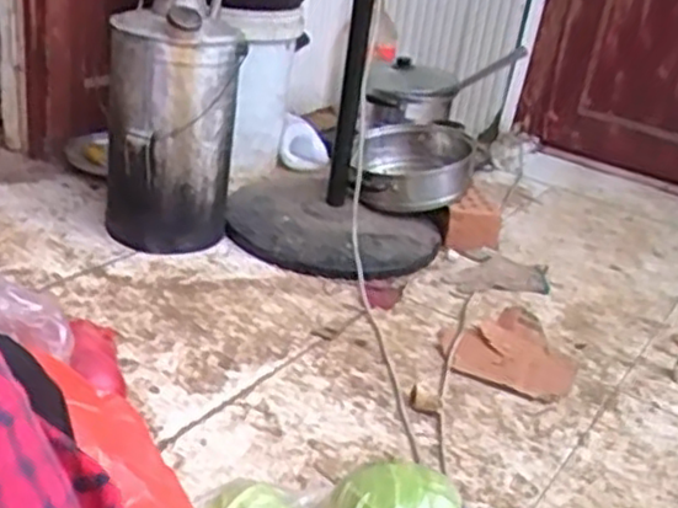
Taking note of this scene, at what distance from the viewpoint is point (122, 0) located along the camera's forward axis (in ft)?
5.062

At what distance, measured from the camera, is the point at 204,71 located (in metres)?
1.233

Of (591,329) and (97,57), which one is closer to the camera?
(591,329)

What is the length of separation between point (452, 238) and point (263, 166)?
16.83 inches

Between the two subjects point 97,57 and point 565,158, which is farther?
point 565,158

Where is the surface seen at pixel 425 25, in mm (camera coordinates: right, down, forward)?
(185, -493, 1790)

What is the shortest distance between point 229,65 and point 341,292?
0.398 metres

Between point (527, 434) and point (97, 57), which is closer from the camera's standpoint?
point (527, 434)

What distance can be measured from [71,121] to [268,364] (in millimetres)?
695

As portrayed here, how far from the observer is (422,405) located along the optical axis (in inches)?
43.64

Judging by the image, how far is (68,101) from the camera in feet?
5.034

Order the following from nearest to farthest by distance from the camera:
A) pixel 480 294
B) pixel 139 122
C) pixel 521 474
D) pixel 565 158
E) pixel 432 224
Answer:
pixel 521 474
pixel 139 122
pixel 480 294
pixel 432 224
pixel 565 158

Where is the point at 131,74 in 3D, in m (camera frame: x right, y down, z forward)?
(-0.307, -0.265, 1.213)

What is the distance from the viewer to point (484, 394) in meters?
1.156

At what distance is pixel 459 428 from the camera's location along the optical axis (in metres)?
1.084

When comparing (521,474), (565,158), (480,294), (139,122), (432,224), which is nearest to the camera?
(521,474)

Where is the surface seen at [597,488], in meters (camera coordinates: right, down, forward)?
(0.314, 0.286, 1.009)

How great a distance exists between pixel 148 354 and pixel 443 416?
16.09 inches

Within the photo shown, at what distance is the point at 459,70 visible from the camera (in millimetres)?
1857

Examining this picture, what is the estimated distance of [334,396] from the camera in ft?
3.651

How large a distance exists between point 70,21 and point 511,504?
3.718ft

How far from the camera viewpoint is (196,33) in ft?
3.955

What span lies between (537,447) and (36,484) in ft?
3.040
